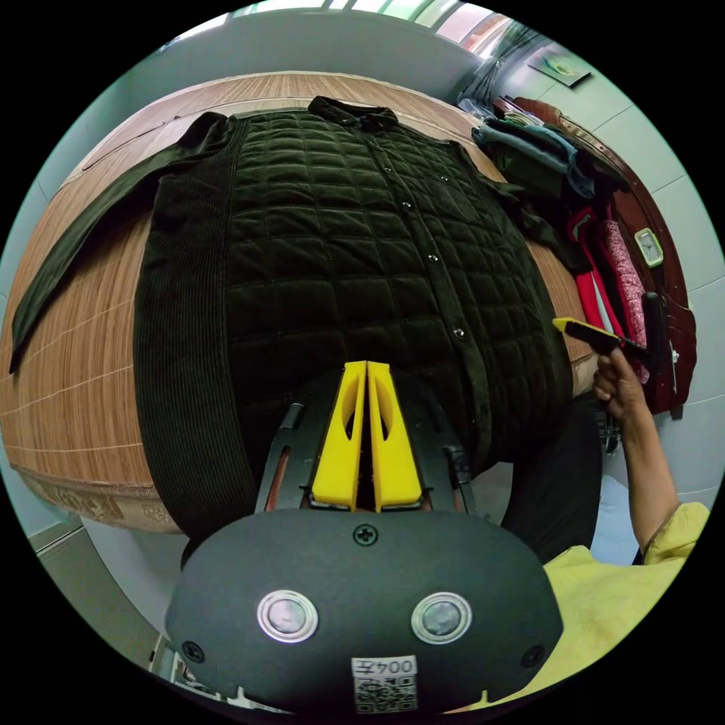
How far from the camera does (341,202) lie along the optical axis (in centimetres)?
20.8

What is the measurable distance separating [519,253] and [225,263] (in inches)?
18.73

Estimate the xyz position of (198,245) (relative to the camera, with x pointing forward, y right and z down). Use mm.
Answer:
(149, -163, -120)

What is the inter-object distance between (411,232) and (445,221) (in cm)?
8.3

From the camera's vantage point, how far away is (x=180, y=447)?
120 millimetres

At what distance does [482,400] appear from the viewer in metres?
0.21

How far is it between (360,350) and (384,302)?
0.06 m

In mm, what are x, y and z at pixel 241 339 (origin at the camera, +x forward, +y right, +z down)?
(152, -98, -23)

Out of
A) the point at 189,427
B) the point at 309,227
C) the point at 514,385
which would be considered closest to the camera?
the point at 189,427

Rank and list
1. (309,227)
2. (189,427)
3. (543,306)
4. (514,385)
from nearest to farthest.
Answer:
(189,427), (309,227), (514,385), (543,306)

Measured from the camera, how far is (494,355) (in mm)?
232

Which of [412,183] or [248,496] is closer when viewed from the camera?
[248,496]

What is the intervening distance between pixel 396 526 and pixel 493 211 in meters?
0.53

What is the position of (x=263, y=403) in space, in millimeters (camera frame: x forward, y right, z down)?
(151, -77, 27)

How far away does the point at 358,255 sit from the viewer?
0.20 meters

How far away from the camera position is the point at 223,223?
6.32 inches

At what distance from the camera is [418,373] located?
0.650 feet

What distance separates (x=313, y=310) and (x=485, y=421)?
21.2cm

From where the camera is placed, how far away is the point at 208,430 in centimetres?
13.2

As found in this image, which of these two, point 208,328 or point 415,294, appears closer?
point 208,328

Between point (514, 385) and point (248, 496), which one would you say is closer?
point (248, 496)

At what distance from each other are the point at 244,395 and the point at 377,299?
14.5 centimetres

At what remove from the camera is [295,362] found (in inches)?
6.47
